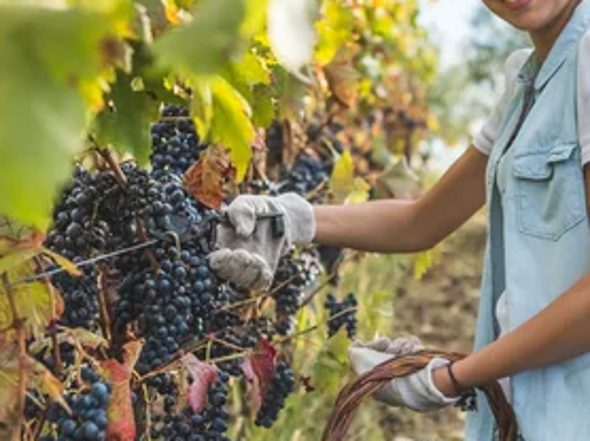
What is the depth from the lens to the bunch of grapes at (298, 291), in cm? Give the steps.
Edge pixels: (316, 251), (274, 323)
Real size across the view ≈ 18.4 cm
Size in the image = √((316 - 274)² + (323 - 251)²) = 83 px
Focal length ≈ 1290 px
Distance = focal length · real size / size in the image = 1290 · 18.4 / 83 = 286.0 cm
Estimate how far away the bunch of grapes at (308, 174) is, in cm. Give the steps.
Edge pixels: (282, 175), (331, 175)
Real size across the view ≈ 14.5 cm
Size in the image = 331 - 282 = 49 px
Distance = focal length · real size / size in the image = 1290 · 14.5 / 49 = 381.7 cm
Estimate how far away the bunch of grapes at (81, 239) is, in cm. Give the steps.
Edge pixels: (93, 170), (66, 326)
Real size across the view ≈ 23.7 cm
Size in the image = √((93 - 66)² + (326 - 170)²) = 158 px
Distance = focal length · real size / size in the image = 1290 · 23.7 / 158 = 193.5 cm
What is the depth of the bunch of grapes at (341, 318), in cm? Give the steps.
Edge pixels: (350, 293), (350, 338)
Real size across the view ≈ 11.6 cm
Size in the image = 338 - 293 = 45 px
Distance = focal length · real size / size in the image = 1290 · 11.6 / 45 = 332.5 cm
